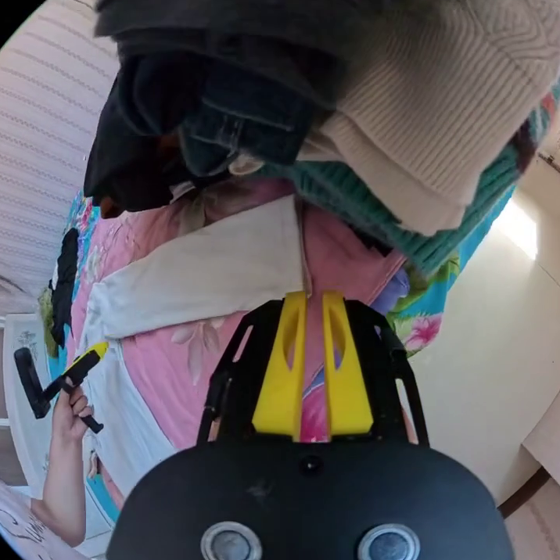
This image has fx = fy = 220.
Measured from the camera, the spot at 317,342 is twenty-two centimetres away.
The spot at 333,268 lies at a distance from the spot at 213,243 of about eighteen centimetres.
The distance of the spot at 263,296 from the spot at 185,278 is about fifteen centimetres.
